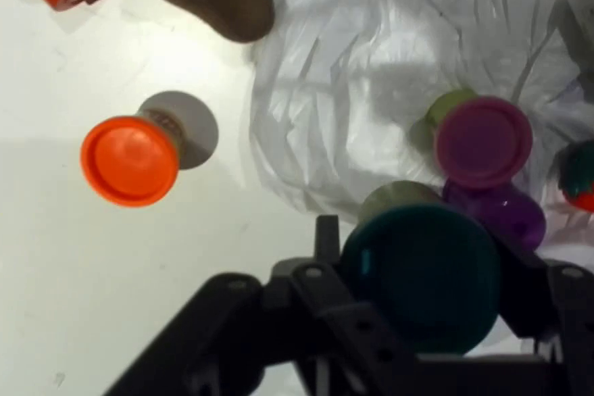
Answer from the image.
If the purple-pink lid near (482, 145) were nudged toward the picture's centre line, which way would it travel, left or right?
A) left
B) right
A)
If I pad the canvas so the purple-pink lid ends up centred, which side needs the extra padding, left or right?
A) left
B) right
B)
